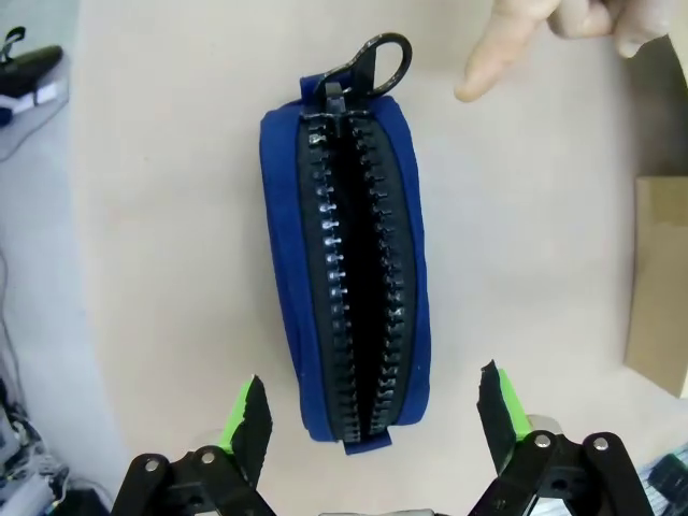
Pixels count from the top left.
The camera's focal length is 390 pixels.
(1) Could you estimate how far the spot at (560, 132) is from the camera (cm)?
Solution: 27.0
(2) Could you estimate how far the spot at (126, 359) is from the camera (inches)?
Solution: 11.1
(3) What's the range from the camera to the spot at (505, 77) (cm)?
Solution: 26.1
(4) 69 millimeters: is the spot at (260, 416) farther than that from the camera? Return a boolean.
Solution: True
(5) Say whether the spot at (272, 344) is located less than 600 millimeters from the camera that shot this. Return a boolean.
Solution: True
